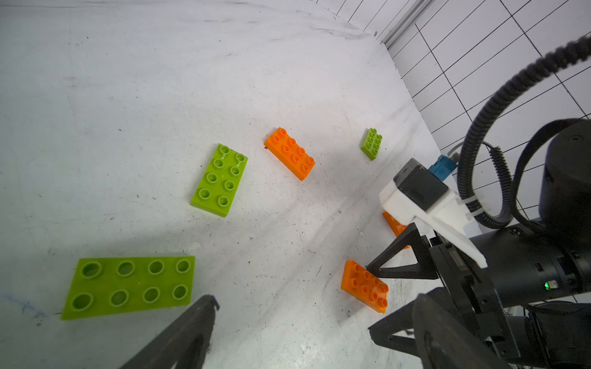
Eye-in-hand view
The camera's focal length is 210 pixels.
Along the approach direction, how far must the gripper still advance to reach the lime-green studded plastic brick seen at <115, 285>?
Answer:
Around 3 cm to go.
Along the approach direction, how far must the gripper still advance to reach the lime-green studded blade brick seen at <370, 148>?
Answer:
Around 30 cm to go.
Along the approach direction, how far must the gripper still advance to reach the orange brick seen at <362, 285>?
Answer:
Around 10 cm to go.
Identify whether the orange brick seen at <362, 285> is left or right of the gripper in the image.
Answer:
Right.
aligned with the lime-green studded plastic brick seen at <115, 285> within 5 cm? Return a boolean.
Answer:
False
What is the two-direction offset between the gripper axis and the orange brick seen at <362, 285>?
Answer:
The gripper should go 6 cm to the right and 11 cm down.
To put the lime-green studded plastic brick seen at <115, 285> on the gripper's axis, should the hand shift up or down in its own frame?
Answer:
It's down in the gripper's frame.
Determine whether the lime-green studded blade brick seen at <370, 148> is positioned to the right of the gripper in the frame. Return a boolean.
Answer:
True
